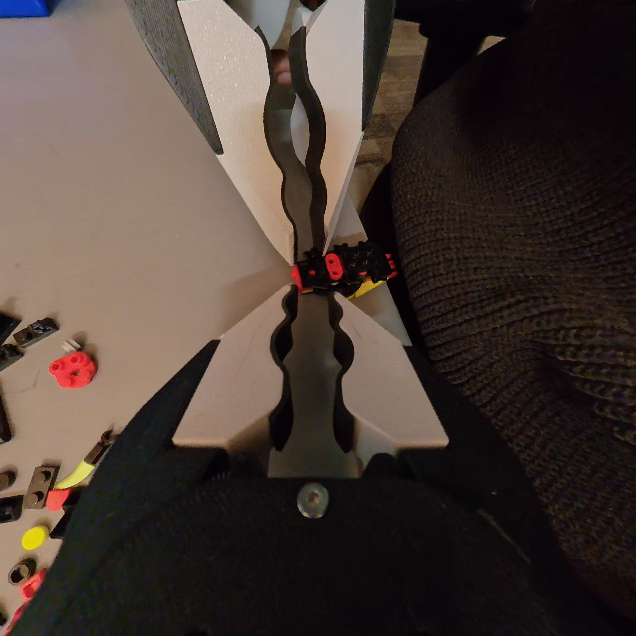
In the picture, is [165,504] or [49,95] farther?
[49,95]

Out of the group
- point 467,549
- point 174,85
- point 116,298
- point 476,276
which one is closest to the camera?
point 467,549

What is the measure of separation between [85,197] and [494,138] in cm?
24.6

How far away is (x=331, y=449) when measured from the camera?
14.5cm

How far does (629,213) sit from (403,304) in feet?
0.339

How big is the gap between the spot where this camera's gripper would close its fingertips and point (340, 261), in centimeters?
2.2

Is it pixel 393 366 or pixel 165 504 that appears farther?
pixel 393 366

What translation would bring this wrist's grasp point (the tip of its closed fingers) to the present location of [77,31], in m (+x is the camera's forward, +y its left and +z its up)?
(0.042, 0.176, 0.195)

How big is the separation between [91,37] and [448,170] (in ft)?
0.898

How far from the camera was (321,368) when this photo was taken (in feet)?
0.514

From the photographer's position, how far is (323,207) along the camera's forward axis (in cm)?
13.6

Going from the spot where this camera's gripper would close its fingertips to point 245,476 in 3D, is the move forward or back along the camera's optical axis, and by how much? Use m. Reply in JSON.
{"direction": "back", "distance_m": 0.096}

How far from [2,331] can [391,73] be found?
178.5 centimetres

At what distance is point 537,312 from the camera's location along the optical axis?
99 millimetres

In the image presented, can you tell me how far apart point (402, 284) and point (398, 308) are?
17 millimetres

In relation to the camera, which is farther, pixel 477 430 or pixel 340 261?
pixel 340 261

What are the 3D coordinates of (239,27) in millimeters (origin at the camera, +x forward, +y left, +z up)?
(88, 26, 96)

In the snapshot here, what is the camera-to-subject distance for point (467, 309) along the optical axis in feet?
0.371

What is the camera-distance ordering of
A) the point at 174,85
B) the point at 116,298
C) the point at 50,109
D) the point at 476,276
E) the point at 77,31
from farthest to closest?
the point at 77,31 → the point at 50,109 → the point at 116,298 → the point at 476,276 → the point at 174,85

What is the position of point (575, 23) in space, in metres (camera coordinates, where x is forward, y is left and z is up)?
(0.126, -0.122, 0.140)

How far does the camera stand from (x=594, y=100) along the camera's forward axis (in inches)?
4.63

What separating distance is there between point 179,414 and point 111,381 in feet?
0.317

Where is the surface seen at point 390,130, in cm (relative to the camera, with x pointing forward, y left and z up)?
(121.3, -33.1, 85.3)

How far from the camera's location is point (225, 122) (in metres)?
0.100

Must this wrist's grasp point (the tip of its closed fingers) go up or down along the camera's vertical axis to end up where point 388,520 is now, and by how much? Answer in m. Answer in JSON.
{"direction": "down", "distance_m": 0.050}

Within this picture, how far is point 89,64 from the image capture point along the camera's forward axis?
0.620ft

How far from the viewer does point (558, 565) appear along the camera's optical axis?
0.149ft
